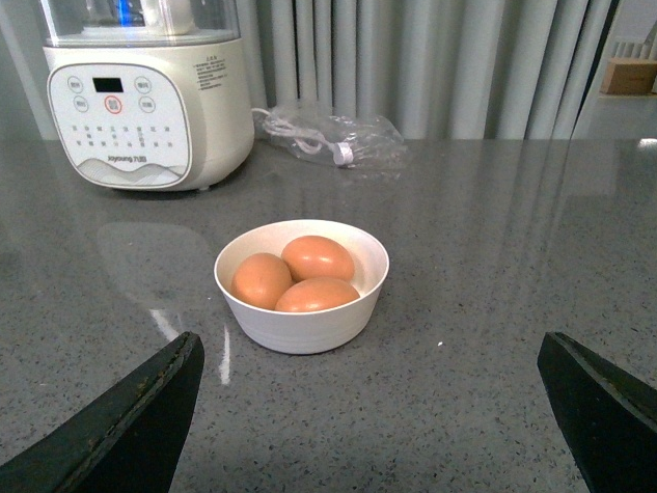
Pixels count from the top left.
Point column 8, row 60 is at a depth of 67.4 cm.
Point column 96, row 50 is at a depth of 40.6 cm.
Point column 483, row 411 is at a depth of 22.9 cm.
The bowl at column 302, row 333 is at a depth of 24.6 cm.
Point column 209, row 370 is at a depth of 25.9 cm.
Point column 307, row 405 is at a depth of 23.4 cm.
